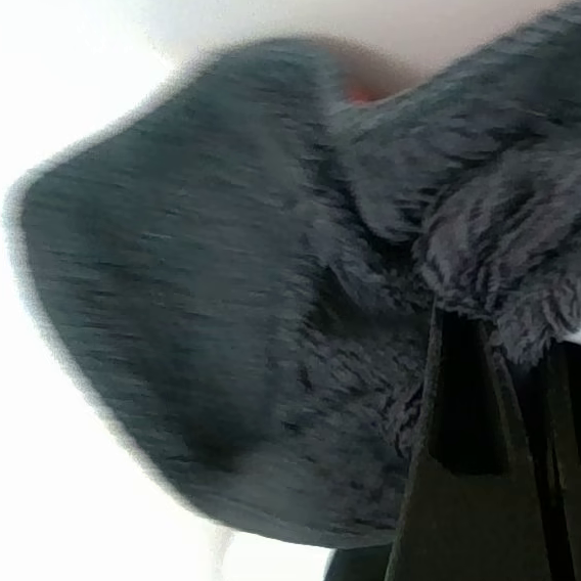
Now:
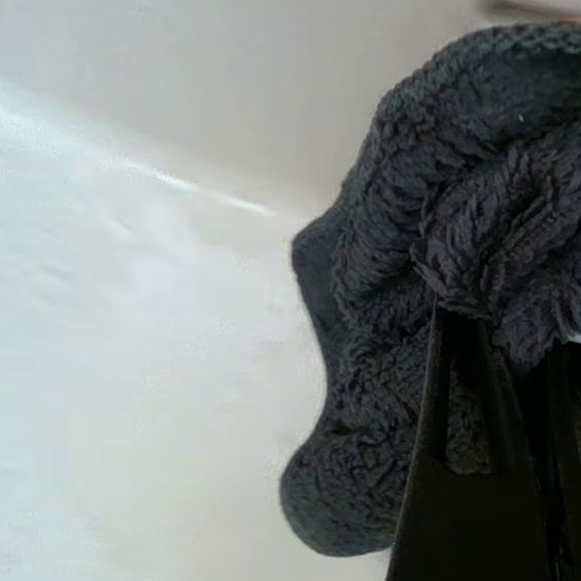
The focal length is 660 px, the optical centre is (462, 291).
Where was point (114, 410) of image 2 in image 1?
out of view
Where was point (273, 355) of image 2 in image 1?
out of view
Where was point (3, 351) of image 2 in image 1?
out of view
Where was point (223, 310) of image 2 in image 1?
out of view
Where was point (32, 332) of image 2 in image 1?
out of view
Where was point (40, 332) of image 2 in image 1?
out of view
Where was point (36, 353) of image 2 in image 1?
out of view
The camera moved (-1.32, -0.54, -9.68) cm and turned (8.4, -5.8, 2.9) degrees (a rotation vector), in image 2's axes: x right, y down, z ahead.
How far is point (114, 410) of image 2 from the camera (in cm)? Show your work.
Same point in image 1: out of view, so can't triangulate
Depth by eye ≈ 22.3 cm
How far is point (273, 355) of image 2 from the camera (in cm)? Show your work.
Same point in image 1: out of view, so can't triangulate
Depth by eye ≈ 22.9 cm
